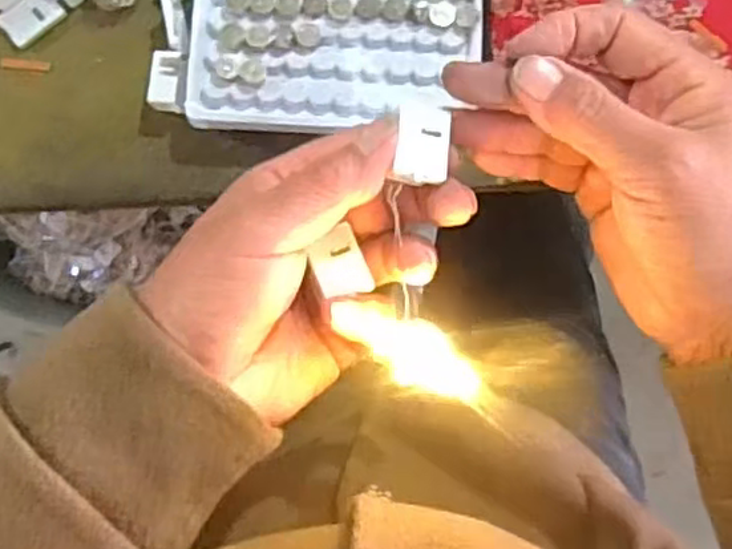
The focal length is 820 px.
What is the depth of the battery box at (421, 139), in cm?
27.6
